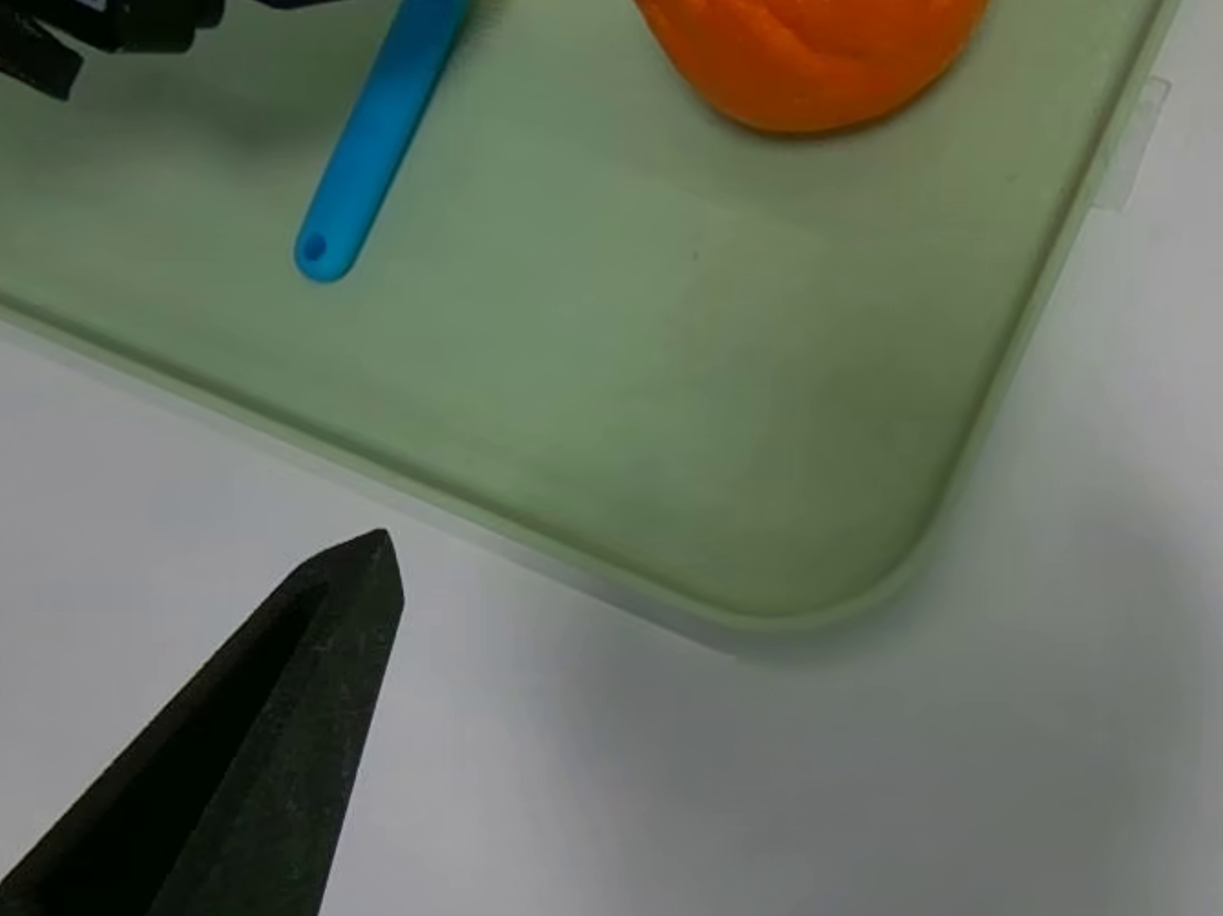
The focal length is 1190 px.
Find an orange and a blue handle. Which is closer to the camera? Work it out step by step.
Orange: at (813, 39), depth ≈ 20.4 cm
Blue handle: at (431, 11), depth ≈ 26.9 cm
Comparison: 20.4 < 26.9
Closer: orange
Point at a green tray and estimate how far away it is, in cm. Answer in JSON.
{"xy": [667, 334], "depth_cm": 24.9}
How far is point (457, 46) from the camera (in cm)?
27.7
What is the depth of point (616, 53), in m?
0.267
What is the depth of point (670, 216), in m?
0.254
